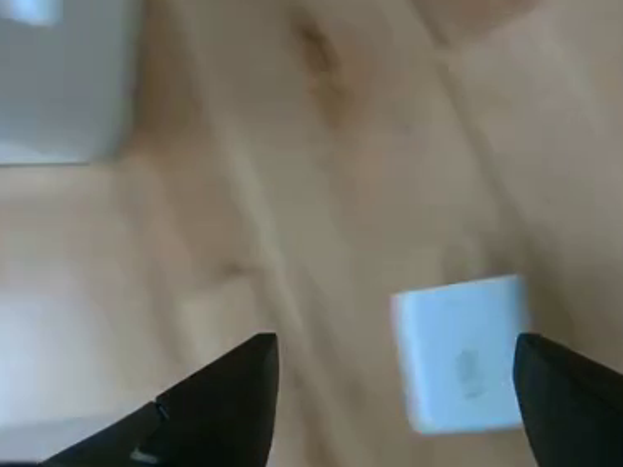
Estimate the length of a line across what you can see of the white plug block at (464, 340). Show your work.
Actual size ≈ 4.4 cm
Edges: (456, 285), (479, 431)
Size in pixels = √((479 − 456)² + (431 − 285)²) = 148 px
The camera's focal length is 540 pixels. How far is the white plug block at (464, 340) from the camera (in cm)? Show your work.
Depth = focal length × actual size ÷ size in pixels = 540 × 4.4 ÷ 148 = 16.1 cm
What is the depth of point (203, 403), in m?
0.074
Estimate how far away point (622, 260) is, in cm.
17.4
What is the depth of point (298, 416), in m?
0.206
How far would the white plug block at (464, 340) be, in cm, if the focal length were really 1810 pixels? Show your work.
Depth = focal length × actual size ÷ size in pixels = 1810 × 4.4 ÷ 148 = 53.8 cm
